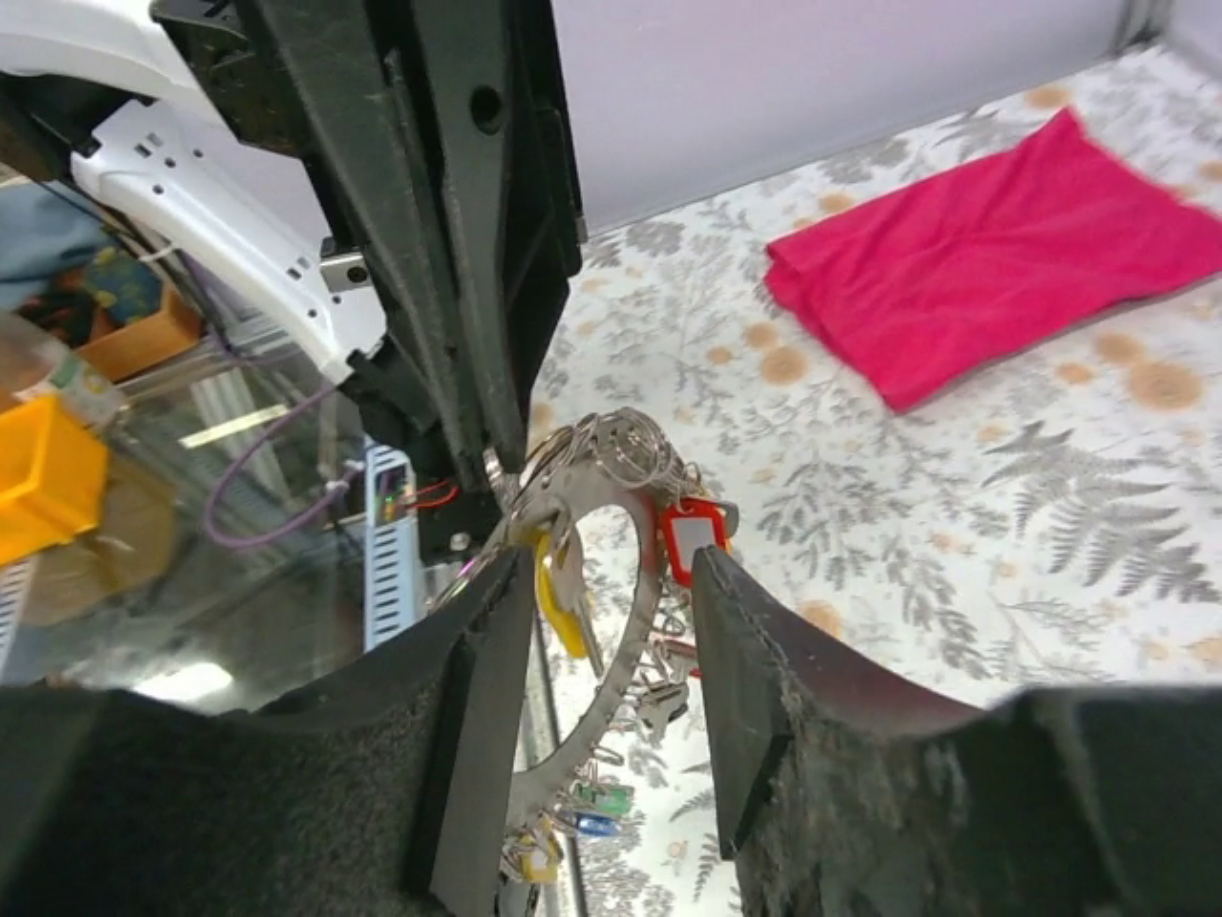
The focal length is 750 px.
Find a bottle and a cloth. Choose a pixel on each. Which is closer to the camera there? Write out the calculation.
Bottle: pixel (41, 363), depth ~ 69.5 cm
Cloth: pixel (951, 272), depth ~ 59.8 cm
Comparison: 59.8 < 69.5
Closer to the camera: cloth
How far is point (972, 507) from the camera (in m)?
0.500
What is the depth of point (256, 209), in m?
0.467
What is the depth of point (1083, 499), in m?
0.485
